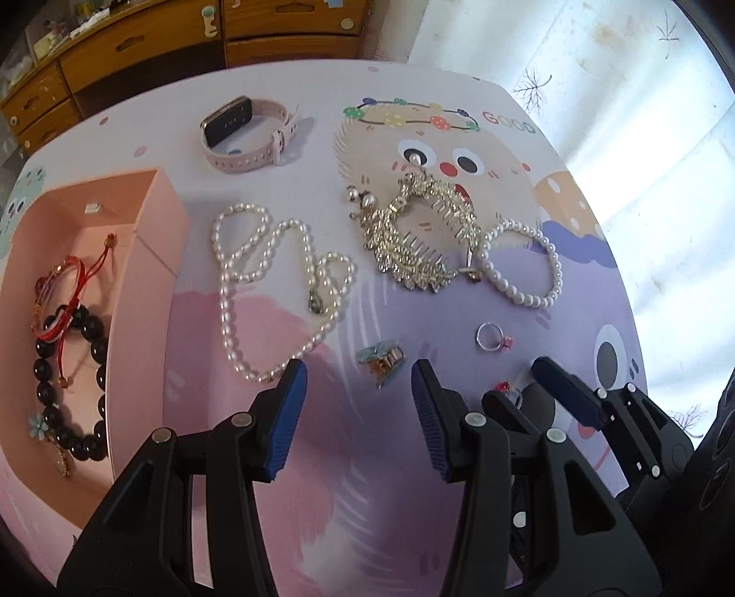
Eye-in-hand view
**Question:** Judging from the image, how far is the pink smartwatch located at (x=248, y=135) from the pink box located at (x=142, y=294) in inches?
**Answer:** 5

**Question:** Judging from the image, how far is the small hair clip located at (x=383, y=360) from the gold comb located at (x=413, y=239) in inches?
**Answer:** 3

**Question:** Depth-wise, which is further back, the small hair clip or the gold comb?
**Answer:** gold comb

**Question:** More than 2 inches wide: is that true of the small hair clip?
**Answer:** No.

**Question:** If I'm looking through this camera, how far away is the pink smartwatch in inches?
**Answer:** 7

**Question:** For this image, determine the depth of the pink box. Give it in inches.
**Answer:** 4

